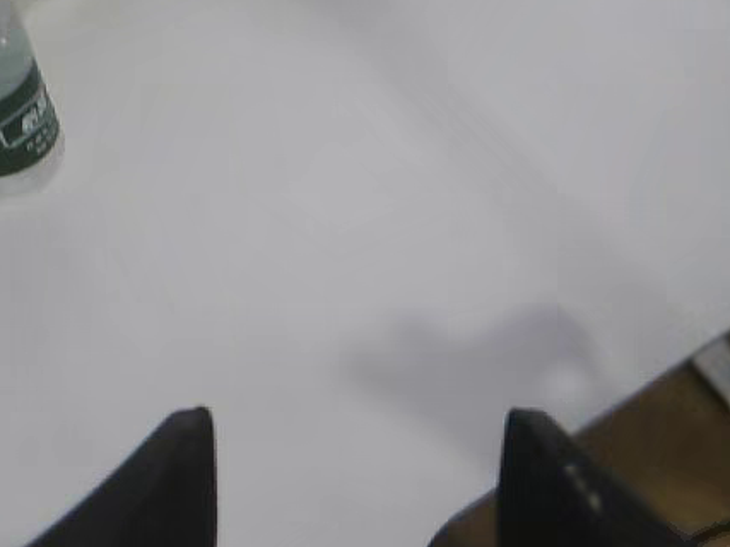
[request] what is distance between the surface at (457, 470) and the surface at (17, 421)
(in cm)
[reply] about 20.4 cm
[request] what is distance between the surface at (334, 352) and the surface at (341, 284)
(in cm)
[reply] about 3.9 cm
[request] what is distance between the surface at (294, 277) and the surface at (9, 168)
(in cm)
[reply] about 15.6 cm
[request] How far back from the lens is the surface at (341, 284), in cm?
[reply] about 43.7 cm
